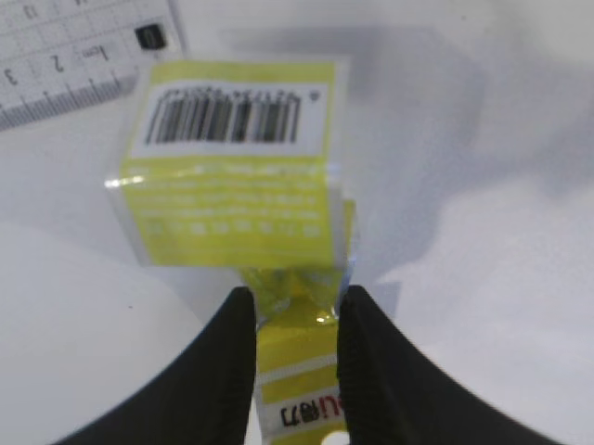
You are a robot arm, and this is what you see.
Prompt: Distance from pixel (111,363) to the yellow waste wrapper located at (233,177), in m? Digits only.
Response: 0.095

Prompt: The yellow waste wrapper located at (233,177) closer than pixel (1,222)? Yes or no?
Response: Yes.

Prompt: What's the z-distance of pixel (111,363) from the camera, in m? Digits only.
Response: 0.139

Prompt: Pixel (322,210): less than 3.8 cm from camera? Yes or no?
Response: No.

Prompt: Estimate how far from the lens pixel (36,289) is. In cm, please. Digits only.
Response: 12.6

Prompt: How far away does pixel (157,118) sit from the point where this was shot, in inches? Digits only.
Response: 3.2

